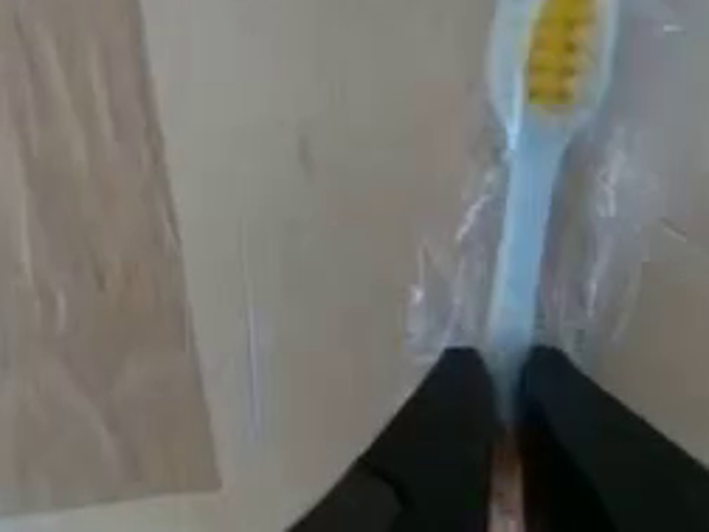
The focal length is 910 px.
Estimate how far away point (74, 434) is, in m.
0.105
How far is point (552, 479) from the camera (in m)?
0.082
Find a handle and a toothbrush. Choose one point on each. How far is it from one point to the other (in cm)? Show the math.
Handle: pixel (538, 156), depth: about 9.5 cm
Toothbrush: pixel (558, 1), depth: about 9.3 cm
Gap across the image: about 1.6 cm
Depth gap = 9.5 - 9.3 = 0.2 cm
Distance = sqrt(gap across the image^2 + depth gap^2) = sqrt(1.6^2 + 0.2^2) = 1.6 cm
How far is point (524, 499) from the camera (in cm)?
9.4
